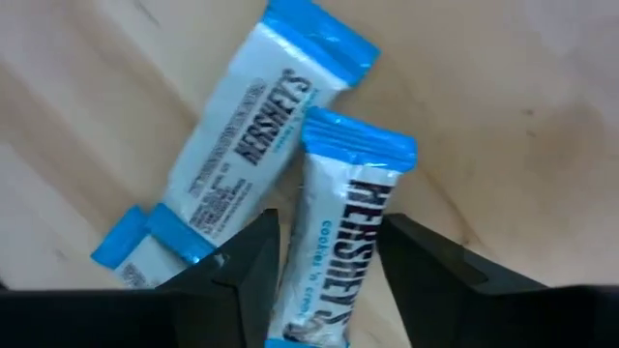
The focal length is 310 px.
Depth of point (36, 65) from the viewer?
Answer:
11.3 centimetres
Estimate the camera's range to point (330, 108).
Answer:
9.1 centimetres
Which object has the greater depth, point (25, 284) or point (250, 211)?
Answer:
point (25, 284)
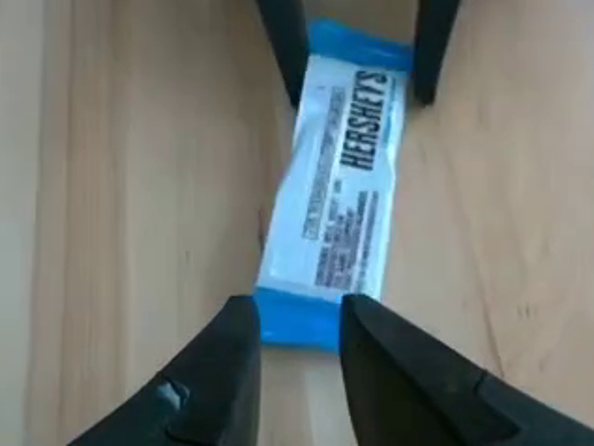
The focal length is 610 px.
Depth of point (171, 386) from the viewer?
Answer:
7.0 centimetres
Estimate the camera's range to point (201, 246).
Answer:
16.2 centimetres
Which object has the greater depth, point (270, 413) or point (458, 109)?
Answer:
point (458, 109)
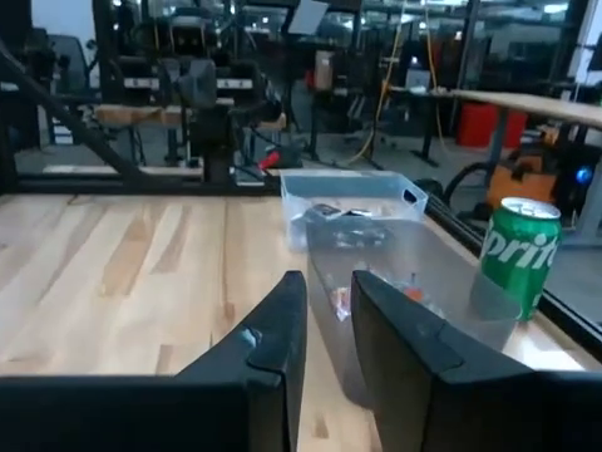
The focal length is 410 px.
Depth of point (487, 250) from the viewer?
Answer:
41.9 centimetres
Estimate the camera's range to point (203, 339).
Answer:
37.7 centimetres
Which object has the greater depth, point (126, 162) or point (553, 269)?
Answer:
point (553, 269)
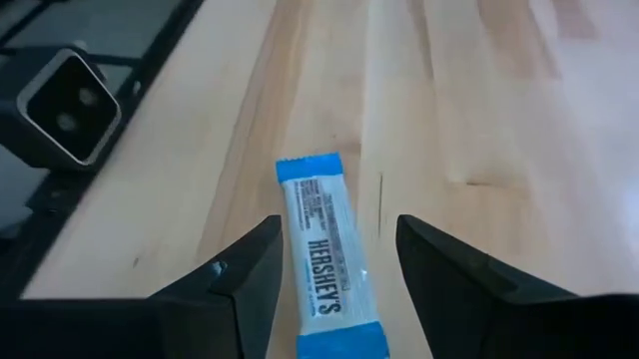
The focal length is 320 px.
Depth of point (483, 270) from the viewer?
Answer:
6.9 centimetres
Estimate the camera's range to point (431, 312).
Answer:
8.5 centimetres
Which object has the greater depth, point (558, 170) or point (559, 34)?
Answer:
point (559, 34)
